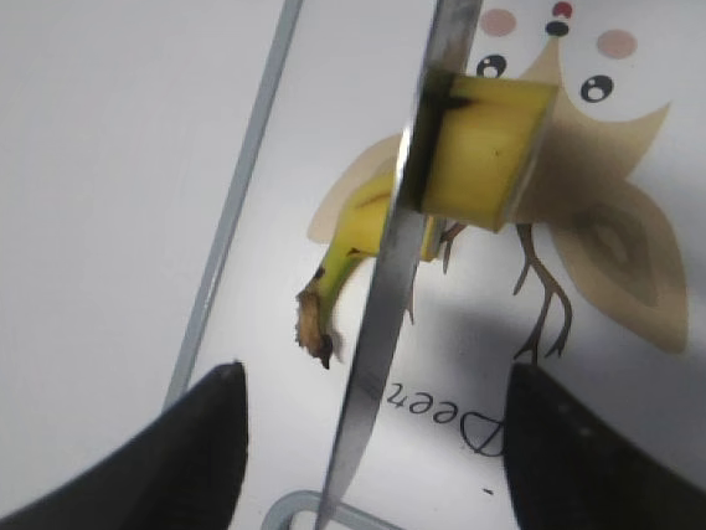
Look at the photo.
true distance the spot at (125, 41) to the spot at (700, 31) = 23.7 centimetres
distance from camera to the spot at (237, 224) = 25.6 centimetres
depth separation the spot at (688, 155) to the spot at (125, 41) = 7.2 centimetres
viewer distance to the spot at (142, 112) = 27.6 centimetres
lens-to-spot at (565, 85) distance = 22.1 centimetres
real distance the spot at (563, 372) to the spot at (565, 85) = 10.4 centimetres
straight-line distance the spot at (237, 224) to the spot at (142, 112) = 7.3 centimetres
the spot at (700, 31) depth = 21.0 centimetres
